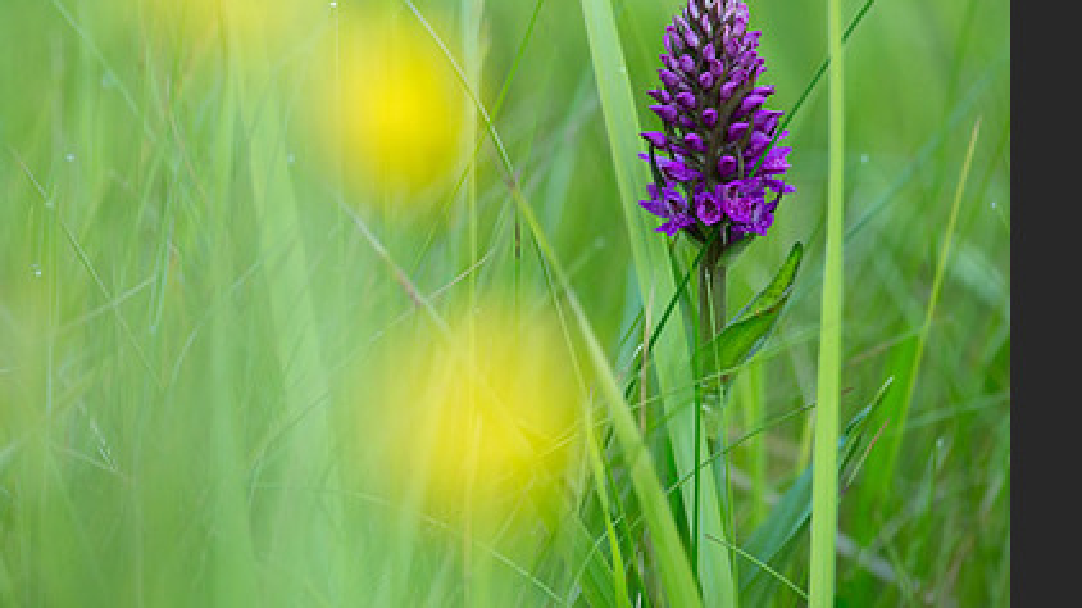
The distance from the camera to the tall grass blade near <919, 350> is 61.5 centimetres.
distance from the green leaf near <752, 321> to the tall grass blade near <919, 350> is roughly 7.5 centimetres
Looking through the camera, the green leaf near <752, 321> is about 56.2 centimetres away.
